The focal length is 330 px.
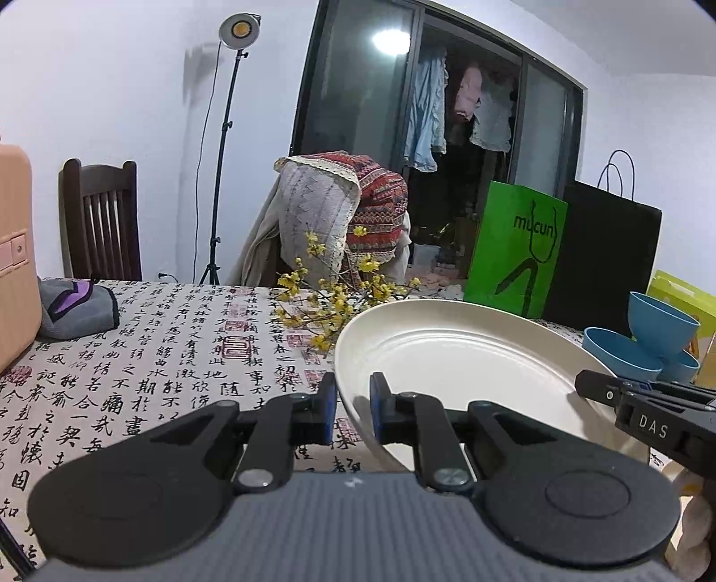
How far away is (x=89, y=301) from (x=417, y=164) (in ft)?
8.748

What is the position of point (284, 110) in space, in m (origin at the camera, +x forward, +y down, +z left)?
(1.635, -1.044, 0.393)

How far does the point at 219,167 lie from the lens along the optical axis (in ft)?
4.860

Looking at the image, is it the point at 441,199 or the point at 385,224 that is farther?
the point at 441,199

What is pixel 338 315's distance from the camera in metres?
0.437

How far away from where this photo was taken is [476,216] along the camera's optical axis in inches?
160.59

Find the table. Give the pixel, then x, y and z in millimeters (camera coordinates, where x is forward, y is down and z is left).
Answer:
[179,358], at (346, 71, 203)

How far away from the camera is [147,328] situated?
39.2 cm

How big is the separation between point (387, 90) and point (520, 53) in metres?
1.306

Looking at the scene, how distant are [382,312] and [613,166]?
343.4 centimetres

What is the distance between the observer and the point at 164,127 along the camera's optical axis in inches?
46.12

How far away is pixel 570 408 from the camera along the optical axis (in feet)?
0.615

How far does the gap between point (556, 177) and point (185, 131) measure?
2.868m

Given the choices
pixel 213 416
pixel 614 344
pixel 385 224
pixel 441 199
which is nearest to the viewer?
pixel 213 416

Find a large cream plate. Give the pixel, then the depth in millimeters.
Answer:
(461, 358), 224 millimeters

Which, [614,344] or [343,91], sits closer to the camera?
[614,344]

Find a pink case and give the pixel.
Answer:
(14, 251)

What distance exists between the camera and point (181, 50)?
104.8 cm

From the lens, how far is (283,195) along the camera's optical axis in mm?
1078

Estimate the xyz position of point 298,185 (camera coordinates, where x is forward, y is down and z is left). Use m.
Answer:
(1.053, -0.372, 0.186)
